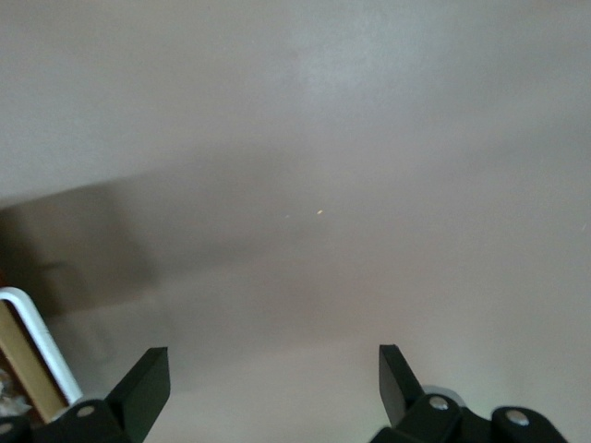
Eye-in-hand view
the white U-shaped bar handle left/right from fingers = 26.8 centimetres left
the white U-shaped bar handle offset from the jaw tips along pointing direction = 18.7 centimetres
